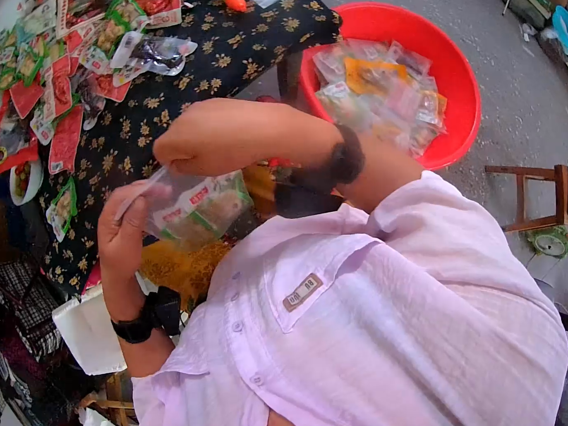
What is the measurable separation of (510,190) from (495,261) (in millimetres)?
1169

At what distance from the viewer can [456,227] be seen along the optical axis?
0.523ft

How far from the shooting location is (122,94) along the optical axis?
1.193 feet

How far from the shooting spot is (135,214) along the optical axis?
0.203 meters

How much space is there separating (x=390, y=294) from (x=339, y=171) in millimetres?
115

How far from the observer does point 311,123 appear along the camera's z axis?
18.9cm

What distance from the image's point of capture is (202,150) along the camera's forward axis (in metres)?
0.178

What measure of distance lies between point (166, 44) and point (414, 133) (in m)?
0.788

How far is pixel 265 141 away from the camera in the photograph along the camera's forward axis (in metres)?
0.176

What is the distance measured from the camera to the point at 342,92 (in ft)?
2.497

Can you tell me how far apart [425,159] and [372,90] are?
0.982ft

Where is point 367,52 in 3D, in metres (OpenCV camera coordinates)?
(0.300, -0.609, 0.774)

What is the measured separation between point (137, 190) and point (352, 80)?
796 mm

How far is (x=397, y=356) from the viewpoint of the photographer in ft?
0.399

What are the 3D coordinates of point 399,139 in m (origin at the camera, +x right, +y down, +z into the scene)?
(0.375, -0.246, 0.747)

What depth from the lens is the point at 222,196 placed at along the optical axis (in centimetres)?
31.0

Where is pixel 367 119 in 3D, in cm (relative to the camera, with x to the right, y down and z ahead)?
(26.1, -29.9, 73.6)
